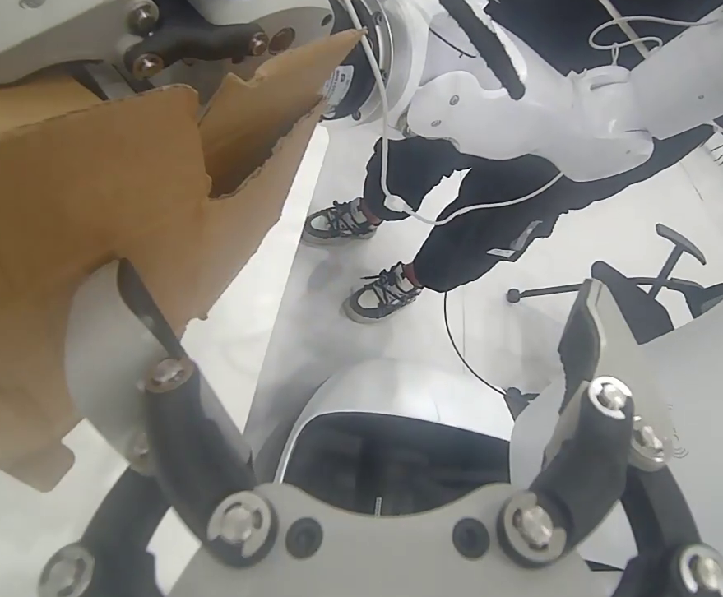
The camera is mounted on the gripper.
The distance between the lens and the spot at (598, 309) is 0.107 metres.
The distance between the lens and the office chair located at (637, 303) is 1.322 metres.
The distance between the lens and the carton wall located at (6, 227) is 0.078 metres.
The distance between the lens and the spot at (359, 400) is 0.798 metres.
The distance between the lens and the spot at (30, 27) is 0.082 metres.
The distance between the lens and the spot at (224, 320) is 0.393 metres.
